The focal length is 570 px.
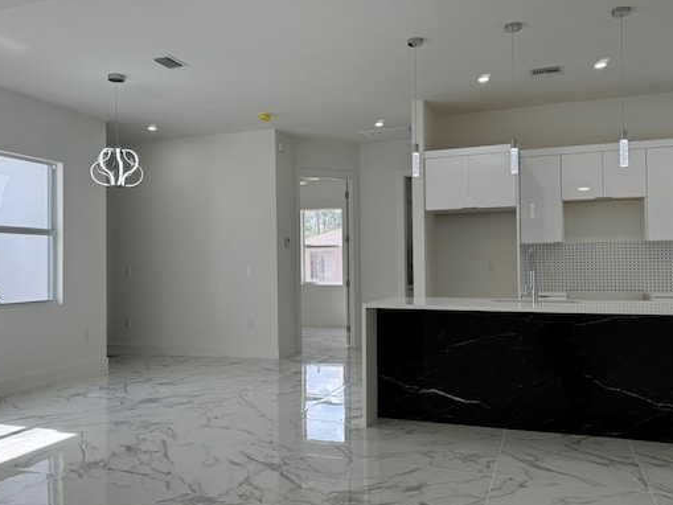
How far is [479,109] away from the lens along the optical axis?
622 cm

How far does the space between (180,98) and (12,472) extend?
12.3 feet

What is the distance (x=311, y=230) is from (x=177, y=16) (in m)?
7.03

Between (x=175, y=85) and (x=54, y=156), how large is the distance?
164cm

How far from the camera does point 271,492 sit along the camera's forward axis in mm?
2918

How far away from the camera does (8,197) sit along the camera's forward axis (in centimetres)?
539

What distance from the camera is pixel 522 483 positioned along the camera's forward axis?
9.98 ft

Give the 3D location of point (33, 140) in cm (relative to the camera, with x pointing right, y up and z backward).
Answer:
(-299, 110, -558)

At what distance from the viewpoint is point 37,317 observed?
5628 millimetres

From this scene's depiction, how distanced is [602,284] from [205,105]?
4.47 meters

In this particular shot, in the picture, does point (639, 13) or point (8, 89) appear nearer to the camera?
point (639, 13)

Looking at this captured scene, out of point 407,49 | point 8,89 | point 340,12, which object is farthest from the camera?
point 8,89

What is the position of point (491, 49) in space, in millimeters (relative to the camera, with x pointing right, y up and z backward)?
(1200, 1578, -4488)

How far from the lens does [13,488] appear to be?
298 centimetres

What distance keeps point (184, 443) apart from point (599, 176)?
444cm

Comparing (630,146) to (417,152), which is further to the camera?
(630,146)

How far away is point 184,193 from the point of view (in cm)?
749

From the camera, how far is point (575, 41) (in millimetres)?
4367

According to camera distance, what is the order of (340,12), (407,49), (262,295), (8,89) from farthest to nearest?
(262,295) > (8,89) > (407,49) > (340,12)

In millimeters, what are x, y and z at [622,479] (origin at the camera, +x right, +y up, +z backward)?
(1520, -1208, -3106)

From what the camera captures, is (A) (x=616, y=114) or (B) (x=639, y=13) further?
(A) (x=616, y=114)

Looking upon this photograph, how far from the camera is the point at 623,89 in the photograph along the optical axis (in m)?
5.62

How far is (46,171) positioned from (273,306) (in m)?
2.95
